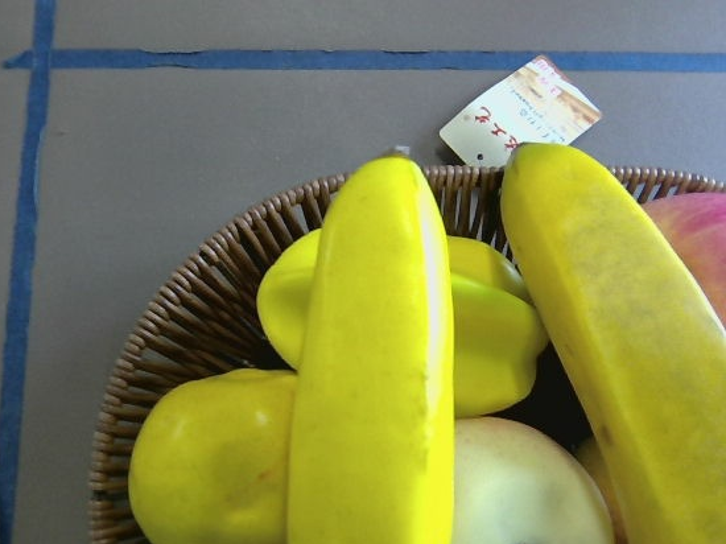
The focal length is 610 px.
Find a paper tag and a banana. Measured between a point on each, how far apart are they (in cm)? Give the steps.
Paper tag: at (536, 106), depth ≈ 28.0 cm
Banana: at (370, 515), depth ≈ 14.0 cm
Difference in the image plane ≈ 16.9 cm
Depth difference = 28.0 - 14.0 = 14.0 cm
Distance = sqrt(difference in the image plane^2 + depth difference^2) = sqrt(16.9^2 + 14.0^2) = 21.9 cm
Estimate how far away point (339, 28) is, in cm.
29.1
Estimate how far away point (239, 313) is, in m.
0.238
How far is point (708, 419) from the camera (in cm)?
15.8
